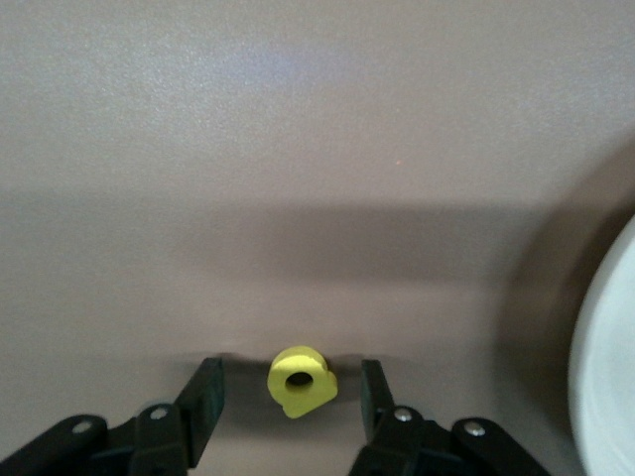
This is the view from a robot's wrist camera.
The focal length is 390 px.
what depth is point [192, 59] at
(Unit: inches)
Approximately 5.4 in.
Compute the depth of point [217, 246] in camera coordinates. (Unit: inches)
Approximately 5.9 in.
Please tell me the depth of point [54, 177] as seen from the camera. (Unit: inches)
Approximately 5.7 in.
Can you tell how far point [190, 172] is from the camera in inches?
Approximately 5.7 in.
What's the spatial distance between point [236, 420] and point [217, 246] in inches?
Approximately 3.0 in.
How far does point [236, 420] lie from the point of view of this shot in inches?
Approximately 6.5 in.
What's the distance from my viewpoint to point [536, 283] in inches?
Approximately 5.9 in.
